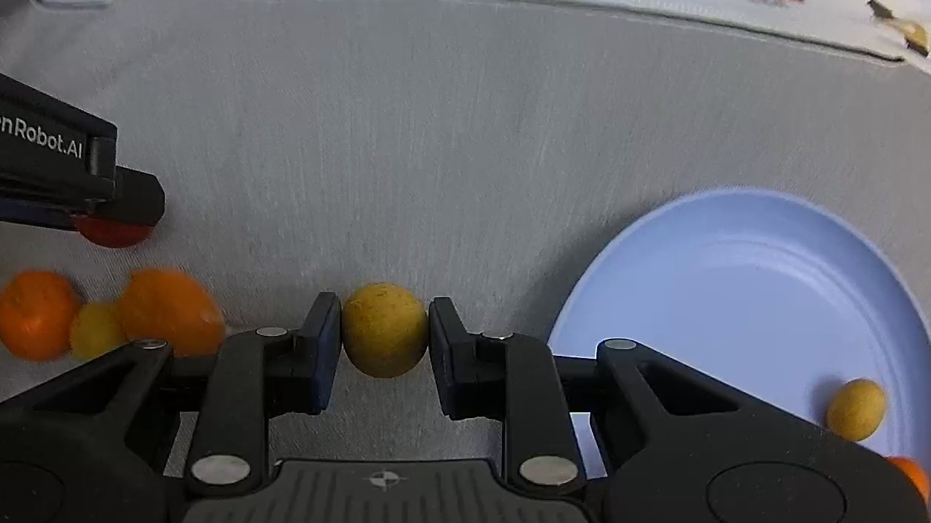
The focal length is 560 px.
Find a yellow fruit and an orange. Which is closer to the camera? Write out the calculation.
Yellow fruit: pixel (384, 322), depth ~ 12.8 cm
Orange: pixel (38, 305), depth ~ 18.2 cm
Comparison: 12.8 < 18.2
Closer to the camera: yellow fruit
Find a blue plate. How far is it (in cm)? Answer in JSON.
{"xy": [764, 292], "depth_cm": 19.2}
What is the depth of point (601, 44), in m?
0.285
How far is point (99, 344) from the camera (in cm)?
18.2
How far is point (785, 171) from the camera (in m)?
0.230
